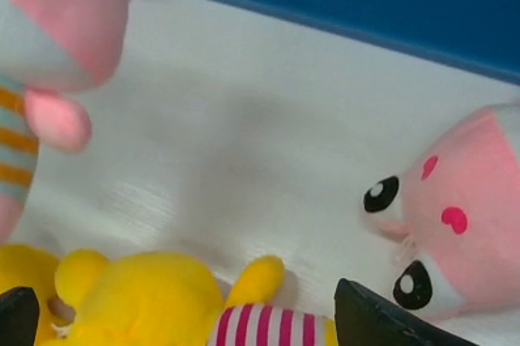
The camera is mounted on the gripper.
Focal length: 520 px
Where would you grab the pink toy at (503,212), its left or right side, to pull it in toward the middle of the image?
left
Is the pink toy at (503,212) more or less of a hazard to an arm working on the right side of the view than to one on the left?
more
